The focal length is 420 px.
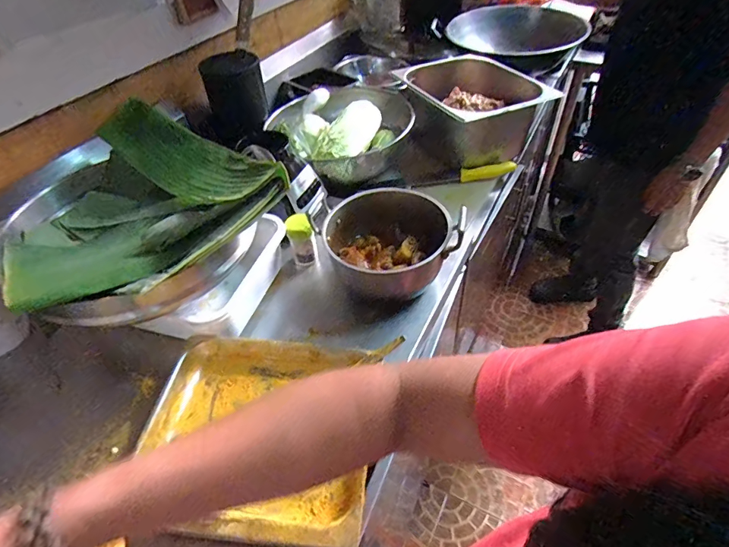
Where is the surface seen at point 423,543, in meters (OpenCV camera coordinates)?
(0.163, 0.748, 1.176)

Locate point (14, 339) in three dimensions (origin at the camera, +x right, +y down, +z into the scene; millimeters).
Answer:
(-534, 101, 648)

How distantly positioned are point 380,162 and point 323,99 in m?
0.172

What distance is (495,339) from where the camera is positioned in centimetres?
165.6

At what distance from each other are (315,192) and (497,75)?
52.7 cm

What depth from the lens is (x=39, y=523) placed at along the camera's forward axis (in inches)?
7.74

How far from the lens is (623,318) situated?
5.105 feet

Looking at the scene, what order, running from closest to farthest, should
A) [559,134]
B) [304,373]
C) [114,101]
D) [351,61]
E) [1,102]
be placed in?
1. [304,373]
2. [1,102]
3. [114,101]
4. [351,61]
5. [559,134]

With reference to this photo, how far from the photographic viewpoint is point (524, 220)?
6.298 ft

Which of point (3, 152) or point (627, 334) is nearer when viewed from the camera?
point (627, 334)

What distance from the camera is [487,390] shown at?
0.245 metres

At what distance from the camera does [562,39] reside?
1.173 metres

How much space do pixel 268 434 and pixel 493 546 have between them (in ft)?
0.860

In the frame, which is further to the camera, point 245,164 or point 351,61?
point 351,61

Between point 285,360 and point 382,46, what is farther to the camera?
point 382,46

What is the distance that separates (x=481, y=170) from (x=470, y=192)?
0.052 meters

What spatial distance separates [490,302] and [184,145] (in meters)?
1.350

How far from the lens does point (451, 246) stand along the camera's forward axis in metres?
0.618

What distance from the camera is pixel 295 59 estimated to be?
1582 millimetres

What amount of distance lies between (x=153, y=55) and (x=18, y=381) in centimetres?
65.9

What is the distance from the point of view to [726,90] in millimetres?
1262

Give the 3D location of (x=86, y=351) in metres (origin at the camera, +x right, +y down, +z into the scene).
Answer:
(-0.457, 0.128, 0.699)

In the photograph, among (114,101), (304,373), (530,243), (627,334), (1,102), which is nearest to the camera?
(627,334)
